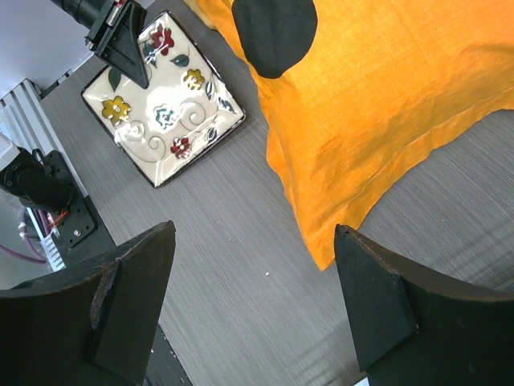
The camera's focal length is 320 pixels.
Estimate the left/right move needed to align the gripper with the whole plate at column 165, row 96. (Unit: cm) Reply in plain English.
Seen from the wrist camera, the whole plate at column 165, row 96 is offset from the fingertips by 15 centimeters left.
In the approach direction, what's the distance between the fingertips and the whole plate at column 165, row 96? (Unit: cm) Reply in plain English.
The fingertips would draw level with the whole plate at column 165, row 96 after a forward move of 37 centimeters.
